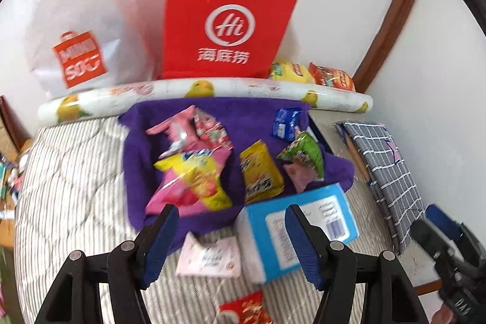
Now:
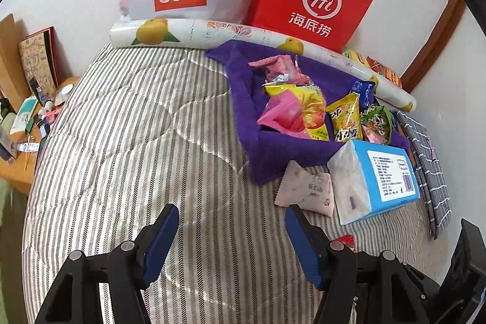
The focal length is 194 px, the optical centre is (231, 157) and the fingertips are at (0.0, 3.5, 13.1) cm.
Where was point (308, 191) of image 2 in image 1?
[204, 263]
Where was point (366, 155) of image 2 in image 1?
[264, 222]
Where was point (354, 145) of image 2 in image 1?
[248, 213]
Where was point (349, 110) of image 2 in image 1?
[255, 162]
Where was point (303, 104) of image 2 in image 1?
[188, 181]
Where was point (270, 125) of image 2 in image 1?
[157, 209]
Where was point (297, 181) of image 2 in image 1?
[193, 254]
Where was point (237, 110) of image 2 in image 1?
[128, 199]
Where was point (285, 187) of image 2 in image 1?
[183, 259]
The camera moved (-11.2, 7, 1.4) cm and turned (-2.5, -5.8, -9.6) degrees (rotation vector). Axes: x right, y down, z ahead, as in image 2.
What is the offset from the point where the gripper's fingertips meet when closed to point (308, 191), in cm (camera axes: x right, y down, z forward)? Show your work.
Match in image 1: (204, 263)
Lens distortion: too large to triangulate
Depth by eye ≈ 19.2 cm
Right of the camera ≈ 8.2 cm
Down from the camera ≈ 3.6 cm
Offset = (right, down, depth) − fingertips = (8.2, 3.6, 19.2) − (0.0, 3.5, 13.1) = (8.2, 0.1, 6.1) cm
If I closed now, would that point be between the fingertips? no
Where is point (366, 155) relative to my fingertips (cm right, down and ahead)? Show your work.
Match in image 1: (264, 222)
Lens distortion: too large to triangulate
Depth by eye ≈ 18.4 cm
Right of the camera ≈ 15.6 cm
Down from the camera ≈ -0.3 cm
Offset = (right, down, depth) − fingertips = (15.6, -0.3, 18.4) − (0.0, 3.5, 13.1) = (15.6, -3.8, 5.3) cm
If I closed now, would that point be between the fingertips? no
